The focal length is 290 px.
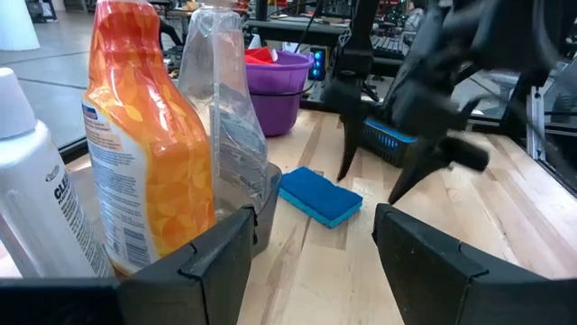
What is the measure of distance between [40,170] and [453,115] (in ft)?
0.925

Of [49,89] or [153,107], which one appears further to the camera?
[49,89]

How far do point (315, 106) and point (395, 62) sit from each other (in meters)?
0.497

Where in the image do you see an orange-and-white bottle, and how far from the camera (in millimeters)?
(144, 154), 188 millimeters

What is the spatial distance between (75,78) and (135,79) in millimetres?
4505

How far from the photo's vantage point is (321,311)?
24.0cm

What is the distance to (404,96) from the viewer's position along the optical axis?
26.4 cm

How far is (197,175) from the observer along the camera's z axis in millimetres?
212

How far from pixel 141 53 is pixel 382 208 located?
0.625 feet

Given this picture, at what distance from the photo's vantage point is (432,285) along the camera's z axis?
0.072 m

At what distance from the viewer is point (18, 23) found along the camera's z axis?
14.124ft

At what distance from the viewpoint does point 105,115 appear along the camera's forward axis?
19.4 cm

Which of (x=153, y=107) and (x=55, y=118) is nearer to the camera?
(x=153, y=107)

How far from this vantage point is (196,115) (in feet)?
0.731

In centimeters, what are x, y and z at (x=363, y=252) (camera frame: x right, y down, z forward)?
(7.6, 9.0, 30.3)

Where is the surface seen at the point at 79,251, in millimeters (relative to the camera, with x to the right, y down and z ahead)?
(-126, 51, 173)

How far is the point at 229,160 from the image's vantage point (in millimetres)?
241

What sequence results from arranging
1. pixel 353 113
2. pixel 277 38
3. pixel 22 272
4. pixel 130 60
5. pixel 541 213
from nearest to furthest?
1. pixel 22 272
2. pixel 130 60
3. pixel 353 113
4. pixel 541 213
5. pixel 277 38
